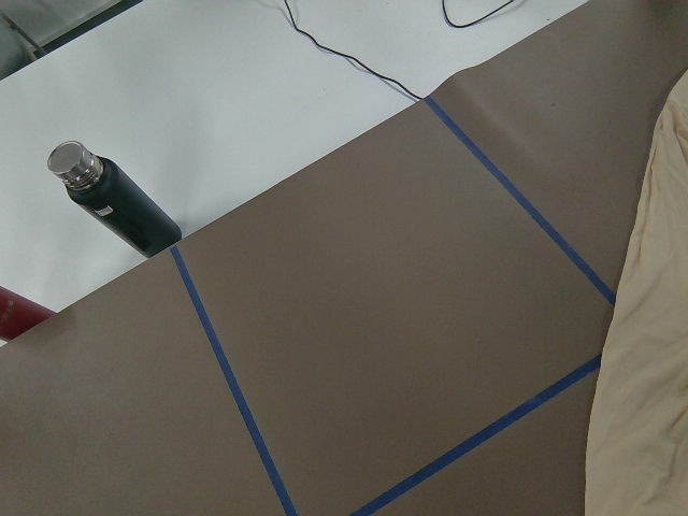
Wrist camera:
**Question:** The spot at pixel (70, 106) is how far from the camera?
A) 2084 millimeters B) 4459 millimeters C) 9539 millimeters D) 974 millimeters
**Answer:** D

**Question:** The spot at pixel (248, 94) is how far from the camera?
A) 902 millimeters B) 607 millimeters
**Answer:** A

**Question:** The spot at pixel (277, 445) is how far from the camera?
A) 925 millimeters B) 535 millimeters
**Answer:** B

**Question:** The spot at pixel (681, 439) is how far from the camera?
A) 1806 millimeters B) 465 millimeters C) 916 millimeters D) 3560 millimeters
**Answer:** B

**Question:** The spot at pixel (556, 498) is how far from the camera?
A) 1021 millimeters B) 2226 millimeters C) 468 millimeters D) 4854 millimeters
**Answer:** C

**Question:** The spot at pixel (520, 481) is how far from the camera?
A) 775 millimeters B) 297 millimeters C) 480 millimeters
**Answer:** C

